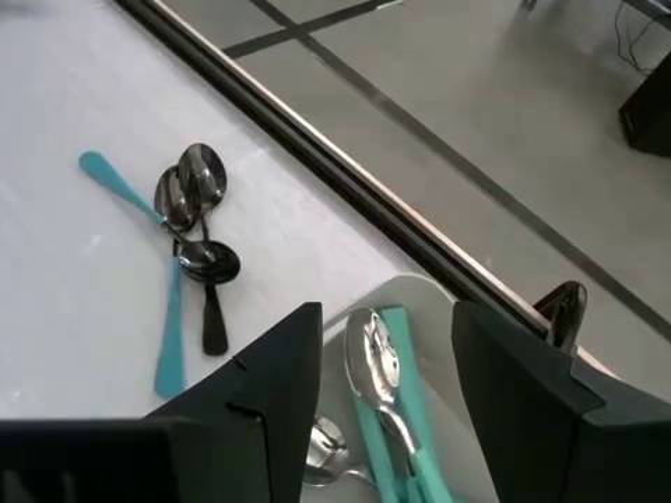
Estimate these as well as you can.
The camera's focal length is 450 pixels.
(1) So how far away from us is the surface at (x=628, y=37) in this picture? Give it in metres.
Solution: ~2.488 metres
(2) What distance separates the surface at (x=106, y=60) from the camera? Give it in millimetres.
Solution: ~438 millimetres
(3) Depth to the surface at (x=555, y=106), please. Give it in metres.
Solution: ~2.017 metres
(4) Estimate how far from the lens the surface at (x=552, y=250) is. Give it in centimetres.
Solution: ~153.3 centimetres
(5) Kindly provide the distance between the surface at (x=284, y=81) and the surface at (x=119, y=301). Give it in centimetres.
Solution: ~159.0 centimetres
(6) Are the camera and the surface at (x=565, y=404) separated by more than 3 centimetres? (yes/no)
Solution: Yes
